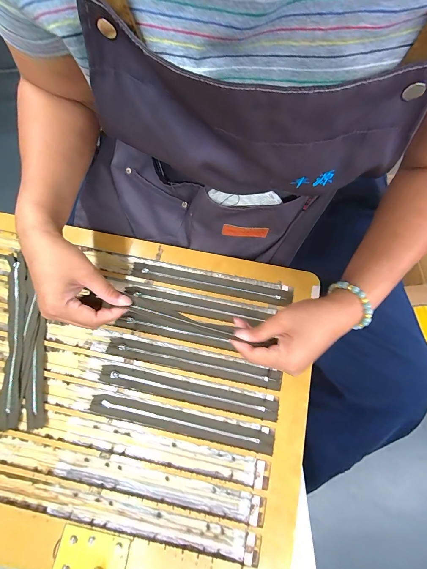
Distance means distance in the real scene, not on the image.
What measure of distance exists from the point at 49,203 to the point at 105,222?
5.37 inches

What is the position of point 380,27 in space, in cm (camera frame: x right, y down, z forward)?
(10.0, -15.3, 15.5)

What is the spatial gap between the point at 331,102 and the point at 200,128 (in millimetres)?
96

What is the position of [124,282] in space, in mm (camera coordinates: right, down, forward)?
(-141, -4, 413)

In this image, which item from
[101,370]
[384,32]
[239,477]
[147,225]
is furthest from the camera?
[147,225]

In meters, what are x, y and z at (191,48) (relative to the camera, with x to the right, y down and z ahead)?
(-0.016, -0.171, 0.188)

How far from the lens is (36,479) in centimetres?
34.4

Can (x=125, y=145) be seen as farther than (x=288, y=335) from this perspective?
Yes

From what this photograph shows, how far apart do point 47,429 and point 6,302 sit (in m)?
0.203

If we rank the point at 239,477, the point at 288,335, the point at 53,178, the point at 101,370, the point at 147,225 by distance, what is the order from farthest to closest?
1. the point at 147,225
2. the point at 101,370
3. the point at 239,477
4. the point at 53,178
5. the point at 288,335

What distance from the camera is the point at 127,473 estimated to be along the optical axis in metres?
0.348

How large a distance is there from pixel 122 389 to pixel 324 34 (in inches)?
16.71

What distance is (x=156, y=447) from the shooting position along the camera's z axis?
0.355 metres

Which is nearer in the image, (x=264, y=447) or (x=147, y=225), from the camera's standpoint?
(x=264, y=447)

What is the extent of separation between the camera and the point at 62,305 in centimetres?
27.4

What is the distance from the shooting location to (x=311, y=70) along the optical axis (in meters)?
0.180

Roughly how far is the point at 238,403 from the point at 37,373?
29.3cm

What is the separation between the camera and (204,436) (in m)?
0.357

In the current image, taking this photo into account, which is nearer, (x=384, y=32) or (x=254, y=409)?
(x=384, y=32)

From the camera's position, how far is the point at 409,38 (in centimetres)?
15.9

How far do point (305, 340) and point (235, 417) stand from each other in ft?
0.564

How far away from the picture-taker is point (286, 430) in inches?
13.90

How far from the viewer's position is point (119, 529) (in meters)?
0.331
